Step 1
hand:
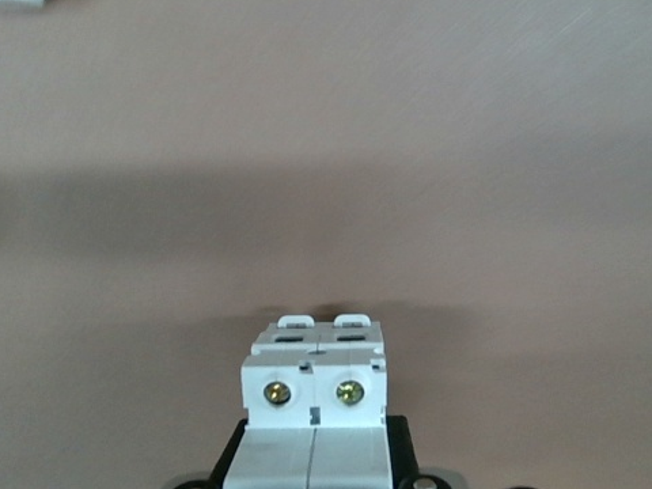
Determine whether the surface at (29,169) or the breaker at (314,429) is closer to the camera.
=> The breaker at (314,429)
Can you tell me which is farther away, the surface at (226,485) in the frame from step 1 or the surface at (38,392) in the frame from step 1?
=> The surface at (38,392) in the frame from step 1
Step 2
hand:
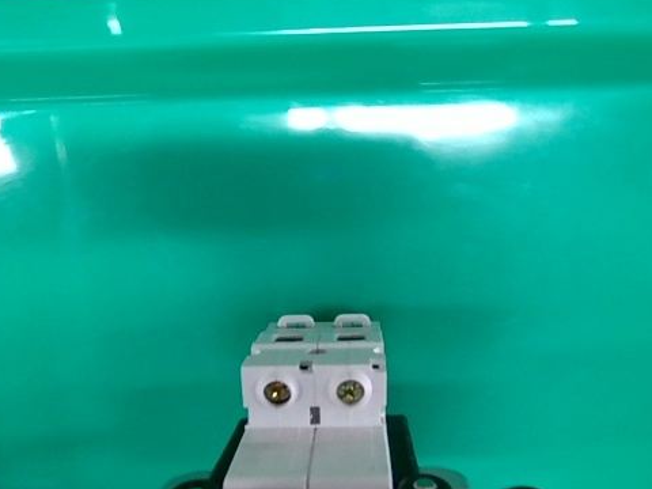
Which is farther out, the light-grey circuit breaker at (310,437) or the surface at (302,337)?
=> The surface at (302,337)
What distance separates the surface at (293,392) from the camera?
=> Roughly 5.1 inches
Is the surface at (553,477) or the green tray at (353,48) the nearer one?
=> The green tray at (353,48)
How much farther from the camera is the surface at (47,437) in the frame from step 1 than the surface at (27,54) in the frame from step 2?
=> 2.3 inches
